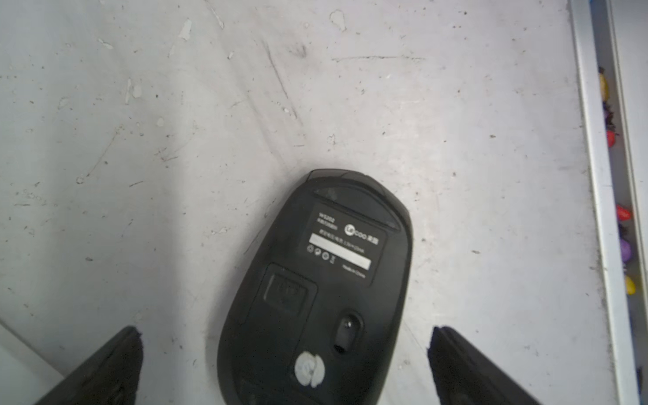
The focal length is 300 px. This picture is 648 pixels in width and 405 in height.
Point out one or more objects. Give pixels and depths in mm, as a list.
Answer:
- small hatch (286, 293): 112 mm
- table (150, 98): 131 mm

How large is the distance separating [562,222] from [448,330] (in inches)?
3.57

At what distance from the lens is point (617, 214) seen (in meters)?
0.156

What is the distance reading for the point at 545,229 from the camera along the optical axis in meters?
0.149

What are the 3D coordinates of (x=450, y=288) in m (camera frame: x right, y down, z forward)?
(0.056, 0.036, 0.145)

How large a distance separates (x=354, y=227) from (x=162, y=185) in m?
0.090

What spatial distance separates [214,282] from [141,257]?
0.036 metres

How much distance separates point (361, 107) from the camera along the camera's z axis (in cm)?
14.0

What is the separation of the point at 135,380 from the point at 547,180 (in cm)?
18.1

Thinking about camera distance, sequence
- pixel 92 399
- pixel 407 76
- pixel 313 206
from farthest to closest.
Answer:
pixel 407 76 > pixel 313 206 > pixel 92 399

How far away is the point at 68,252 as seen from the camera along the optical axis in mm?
128

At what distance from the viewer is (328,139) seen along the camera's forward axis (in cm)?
13.9

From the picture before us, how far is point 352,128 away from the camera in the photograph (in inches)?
5.50

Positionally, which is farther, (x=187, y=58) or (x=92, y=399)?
(x=187, y=58)

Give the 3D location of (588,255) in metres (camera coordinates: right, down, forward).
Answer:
(0.118, 0.021, 0.151)

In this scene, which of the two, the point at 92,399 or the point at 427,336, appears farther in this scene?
the point at 427,336

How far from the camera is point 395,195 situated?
142 mm

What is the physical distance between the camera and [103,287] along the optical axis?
0.428ft
